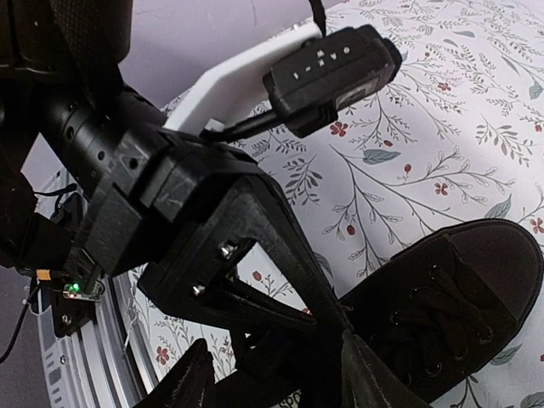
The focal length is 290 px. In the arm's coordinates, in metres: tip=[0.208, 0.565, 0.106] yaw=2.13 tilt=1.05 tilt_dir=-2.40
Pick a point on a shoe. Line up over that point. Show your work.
Shoe: at (437, 312)
Where the gripper would land: (293, 353)
Offset right in the picture ≈ 0.068 m
Offset up in the picture ≈ 0.011 m
Picture right, in the arm's axes = (cos(yaw), sin(yaw)) = (cos(2.13), sin(2.13)) = (-0.531, 0.848)
Picture up, in the arm's axes = (-sin(yaw), cos(yaw)) = (-0.848, -0.531)
Move = offset right × picture right + offset up × picture up = 0.068 × (-0.531, 0.848) + 0.011 × (-0.848, -0.531) = (-0.045, 0.052) m
New position = tip + move = (0.208, 0.565) + (-0.045, 0.052) = (0.163, 0.617) m
Length of the move = √((-0.045)² + 0.052²) = 0.069 m
Lined up already (within 0.02 m)? 0.069 ≥ 0.02, so no
